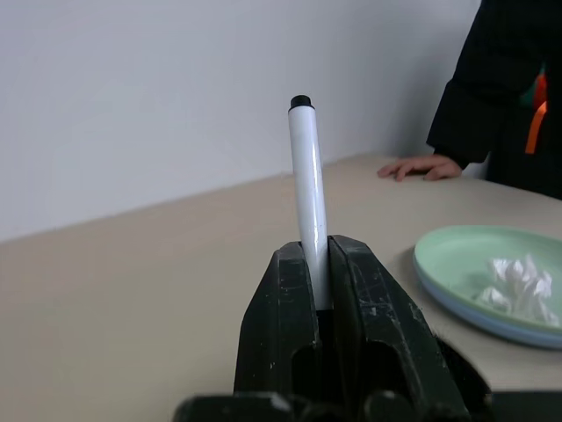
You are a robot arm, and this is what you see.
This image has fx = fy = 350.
- depth gap point (x=514, y=376) vs point (x=378, y=281): 0.18 meters.
- depth gap the white barrel at (x=307, y=193) vs point (x=309, y=282): 0.02 meters.
- depth gap point (x=188, y=200) vs point (x=350, y=267): 0.52 meters.
